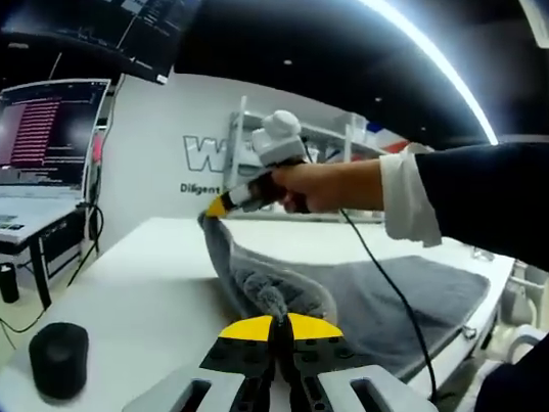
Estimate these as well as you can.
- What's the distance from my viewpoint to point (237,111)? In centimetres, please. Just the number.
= 282.9
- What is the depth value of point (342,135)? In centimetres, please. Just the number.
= 295.5
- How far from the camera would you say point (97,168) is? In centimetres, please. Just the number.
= 211.8
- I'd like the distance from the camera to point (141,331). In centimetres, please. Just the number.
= 17.9
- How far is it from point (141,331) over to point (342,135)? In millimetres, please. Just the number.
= 3228
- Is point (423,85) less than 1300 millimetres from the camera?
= nope
